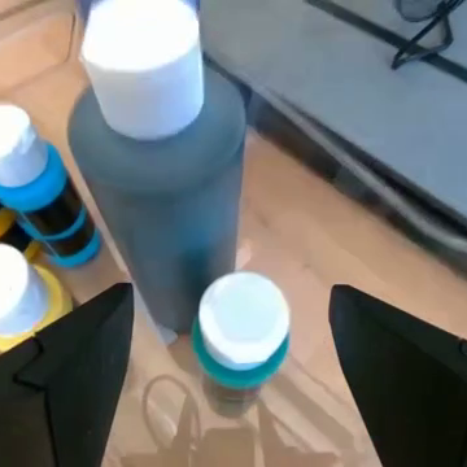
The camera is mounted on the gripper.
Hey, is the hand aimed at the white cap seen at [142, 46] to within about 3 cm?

No

